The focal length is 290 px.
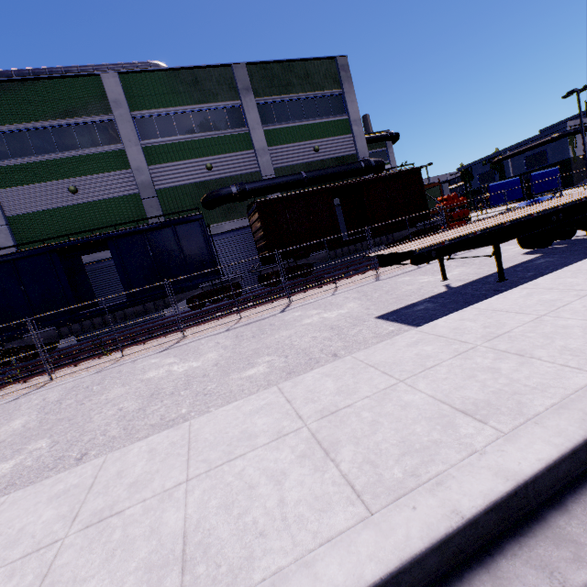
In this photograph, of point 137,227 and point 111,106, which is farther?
point 111,106

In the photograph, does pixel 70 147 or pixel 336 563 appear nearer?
pixel 336 563

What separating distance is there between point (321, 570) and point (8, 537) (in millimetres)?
2986

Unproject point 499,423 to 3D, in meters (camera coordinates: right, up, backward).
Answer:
(1.71, -1.08, -2.43)

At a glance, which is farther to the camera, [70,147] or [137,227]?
[70,147]

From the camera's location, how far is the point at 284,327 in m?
9.41

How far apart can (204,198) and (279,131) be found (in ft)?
24.6

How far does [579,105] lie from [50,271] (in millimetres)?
46290

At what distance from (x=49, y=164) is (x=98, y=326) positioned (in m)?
10.7

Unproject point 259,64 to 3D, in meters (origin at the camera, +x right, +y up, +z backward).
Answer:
(-2.39, 15.90, -20.39)

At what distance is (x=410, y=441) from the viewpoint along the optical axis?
2.50m

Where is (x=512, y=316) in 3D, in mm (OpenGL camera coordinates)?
(3310, -354, -4441)

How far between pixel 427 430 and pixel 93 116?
75.9ft

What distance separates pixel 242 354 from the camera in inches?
310

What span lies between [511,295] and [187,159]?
19766mm

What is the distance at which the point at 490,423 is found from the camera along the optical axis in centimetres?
246

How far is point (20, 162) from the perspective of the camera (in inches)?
651

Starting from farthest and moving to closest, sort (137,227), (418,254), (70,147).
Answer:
(70,147)
(137,227)
(418,254)

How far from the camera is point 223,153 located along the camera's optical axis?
1994 cm

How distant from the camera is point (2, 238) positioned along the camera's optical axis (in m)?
16.3

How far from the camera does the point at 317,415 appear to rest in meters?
3.27

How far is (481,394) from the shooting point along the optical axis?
9.34ft

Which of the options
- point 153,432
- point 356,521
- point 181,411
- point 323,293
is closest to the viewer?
point 356,521
